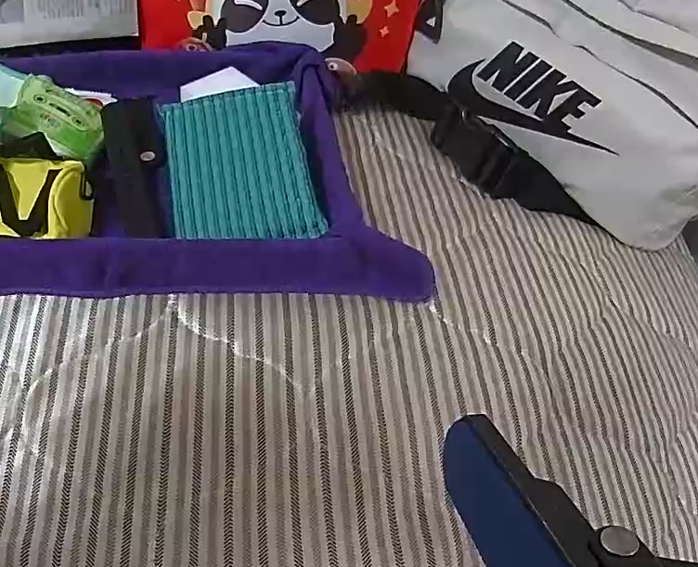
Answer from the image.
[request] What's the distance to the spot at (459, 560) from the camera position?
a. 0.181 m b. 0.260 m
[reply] b. 0.260 m
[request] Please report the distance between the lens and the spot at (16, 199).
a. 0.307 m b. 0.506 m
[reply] a. 0.307 m
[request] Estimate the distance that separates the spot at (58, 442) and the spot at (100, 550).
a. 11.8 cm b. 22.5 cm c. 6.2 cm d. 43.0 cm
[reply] c. 6.2 cm
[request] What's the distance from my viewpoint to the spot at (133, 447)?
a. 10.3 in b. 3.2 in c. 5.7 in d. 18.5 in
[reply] a. 10.3 in
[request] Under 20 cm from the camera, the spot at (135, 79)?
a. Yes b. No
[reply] b. No
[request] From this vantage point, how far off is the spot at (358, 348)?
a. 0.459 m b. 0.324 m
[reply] b. 0.324 m
